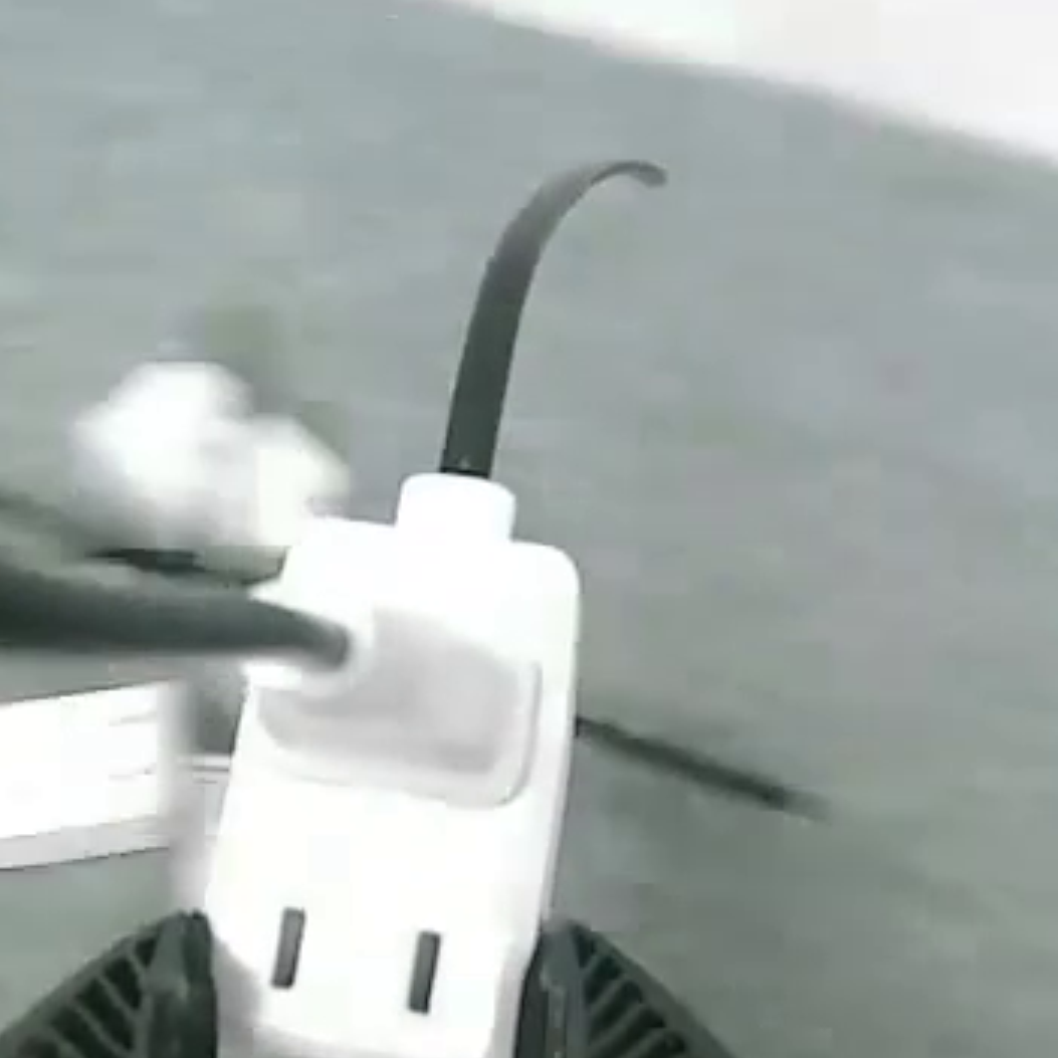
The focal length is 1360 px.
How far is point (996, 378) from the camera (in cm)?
38.2
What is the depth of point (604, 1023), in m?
0.107
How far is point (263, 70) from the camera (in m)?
0.384
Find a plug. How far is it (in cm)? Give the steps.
Pixel: (393, 797)
Endpoints: (236, 737), (562, 811)
Size in the image = sqrt((562 - 236)**2 + (811 - 737)**2) = 334 px
Real size ~ 3.1 cm
Depth = focal length * real size / size in the image = 1360 * 3.1 / 334 = 12.6 cm
